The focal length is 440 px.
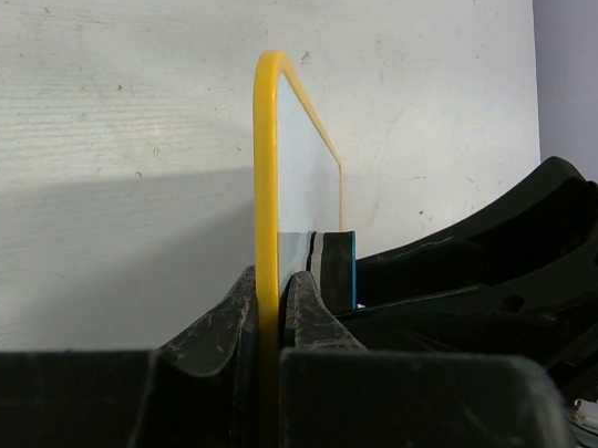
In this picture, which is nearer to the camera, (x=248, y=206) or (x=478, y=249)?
(x=478, y=249)

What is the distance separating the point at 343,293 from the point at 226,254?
0.167 m

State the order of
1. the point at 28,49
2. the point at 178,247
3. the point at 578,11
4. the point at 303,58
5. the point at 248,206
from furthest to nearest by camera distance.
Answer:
the point at 578,11, the point at 303,58, the point at 248,206, the point at 178,247, the point at 28,49

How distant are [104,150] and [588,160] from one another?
0.737 m

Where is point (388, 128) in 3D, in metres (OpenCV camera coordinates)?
(0.092, -0.098, 0.451)

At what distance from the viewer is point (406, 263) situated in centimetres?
20.1

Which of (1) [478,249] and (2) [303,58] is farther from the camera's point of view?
(2) [303,58]

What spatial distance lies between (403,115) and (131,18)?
291 mm

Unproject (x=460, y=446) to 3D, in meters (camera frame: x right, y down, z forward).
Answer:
(0.011, 0.015, 0.030)

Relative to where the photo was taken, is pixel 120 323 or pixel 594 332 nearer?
pixel 594 332

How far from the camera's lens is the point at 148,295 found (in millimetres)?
289

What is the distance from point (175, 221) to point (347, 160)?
0.181 metres

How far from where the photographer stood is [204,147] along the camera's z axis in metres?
0.314

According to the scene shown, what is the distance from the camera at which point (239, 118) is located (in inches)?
13.12

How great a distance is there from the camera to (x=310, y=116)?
180 millimetres

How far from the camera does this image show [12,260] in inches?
9.38

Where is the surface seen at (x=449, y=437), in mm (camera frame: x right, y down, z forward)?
(10, 15, 30)

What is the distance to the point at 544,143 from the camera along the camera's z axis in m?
0.743

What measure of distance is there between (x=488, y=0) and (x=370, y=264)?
546mm

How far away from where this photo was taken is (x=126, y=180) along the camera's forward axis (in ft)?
0.915

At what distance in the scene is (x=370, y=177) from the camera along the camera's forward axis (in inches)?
17.10

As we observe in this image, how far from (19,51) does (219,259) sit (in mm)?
177

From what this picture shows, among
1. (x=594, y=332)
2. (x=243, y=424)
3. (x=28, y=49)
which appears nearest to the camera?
(x=243, y=424)
